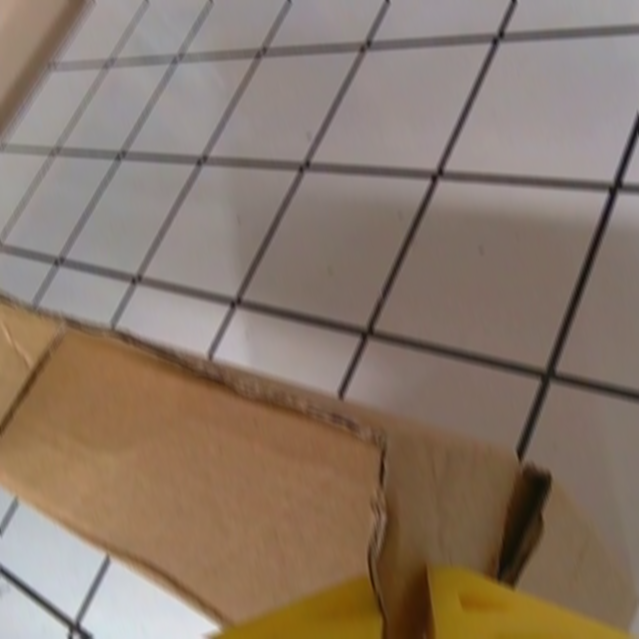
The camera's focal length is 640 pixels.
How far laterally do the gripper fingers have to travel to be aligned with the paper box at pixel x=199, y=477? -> Left: 4.4 centimetres
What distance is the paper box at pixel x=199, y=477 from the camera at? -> 13.7 centimetres
